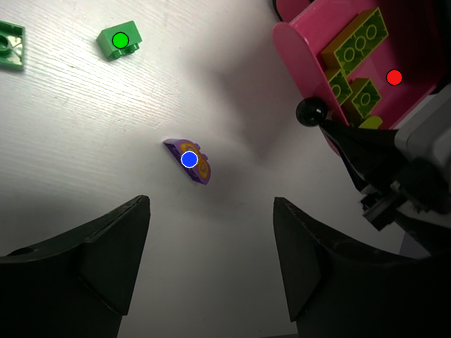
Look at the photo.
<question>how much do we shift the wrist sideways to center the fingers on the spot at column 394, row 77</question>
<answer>Right: 215 mm.</answer>
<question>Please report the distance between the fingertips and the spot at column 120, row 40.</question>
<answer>191 mm.</answer>
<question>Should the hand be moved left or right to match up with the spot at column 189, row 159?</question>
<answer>Left.</answer>
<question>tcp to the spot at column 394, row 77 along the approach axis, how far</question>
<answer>217 mm.</answer>
